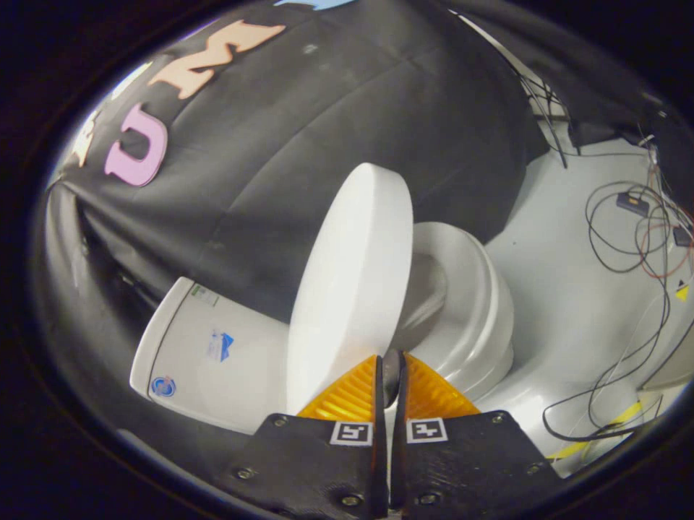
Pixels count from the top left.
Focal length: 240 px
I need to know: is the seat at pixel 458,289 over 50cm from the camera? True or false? false
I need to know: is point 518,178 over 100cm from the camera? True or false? false
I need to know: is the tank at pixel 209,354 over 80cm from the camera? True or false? false
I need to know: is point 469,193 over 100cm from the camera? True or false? false
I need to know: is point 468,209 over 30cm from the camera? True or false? true
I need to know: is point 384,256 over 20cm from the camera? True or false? false
